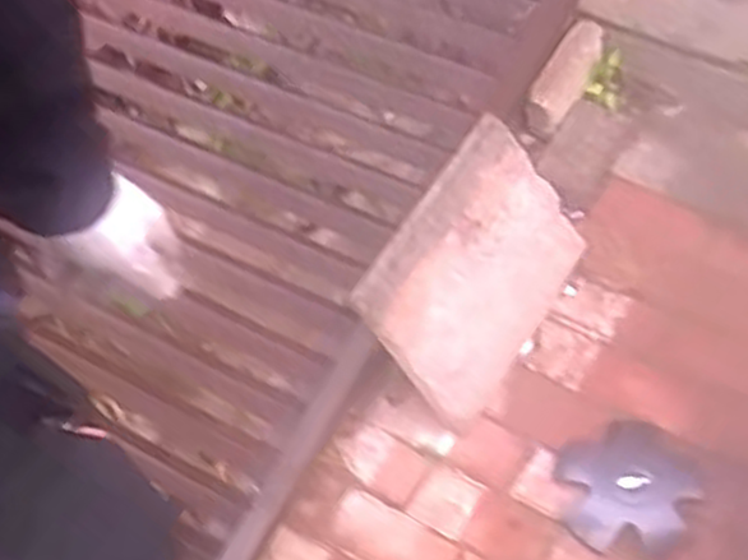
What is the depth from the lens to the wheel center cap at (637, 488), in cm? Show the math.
Edges: (552, 478), (702, 478)
Actual span across the line of sight ≈ 21.6 cm
Span in the image = 702 - 552 = 150 px
Focal length ≈ 980 px
Depth = focal length · actual span / span in the image = 980 · 21.6 / 150 = 141.1 cm
